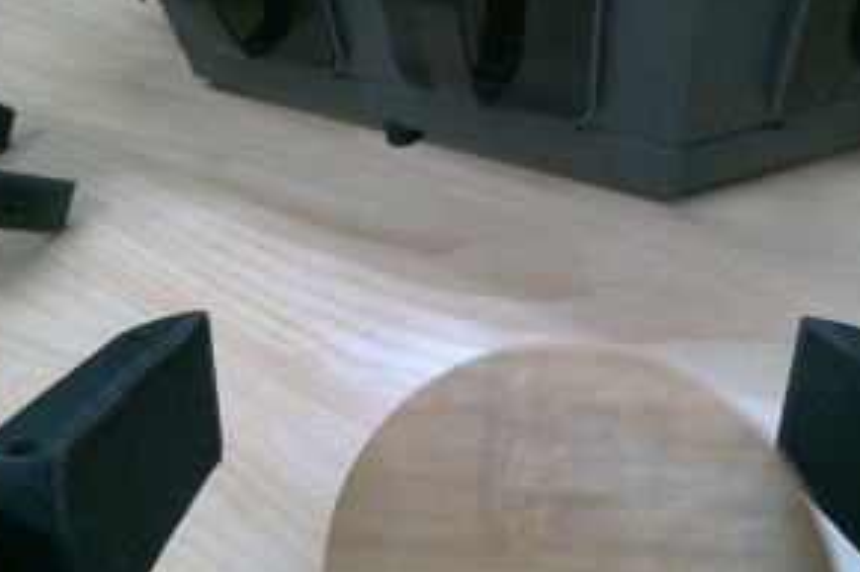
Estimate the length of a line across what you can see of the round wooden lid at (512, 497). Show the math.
Actual size ≈ 6.2 cm
Opposite edges: (339, 497), (805, 497)
Apparent size = 805 − 339 = 466 px
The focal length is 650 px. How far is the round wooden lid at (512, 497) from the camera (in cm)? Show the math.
Distance = focal length × actual size ÷ apparent size = 650 × 6.2 ÷ 466 = 8.6 cm
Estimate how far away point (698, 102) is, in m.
0.20
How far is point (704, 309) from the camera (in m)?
0.21
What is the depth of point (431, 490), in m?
0.10
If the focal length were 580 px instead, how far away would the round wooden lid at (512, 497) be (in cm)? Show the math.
Distance = focal length × actual size ÷ apparent size = 580 × 6.2 ÷ 466 = 7.7 cm
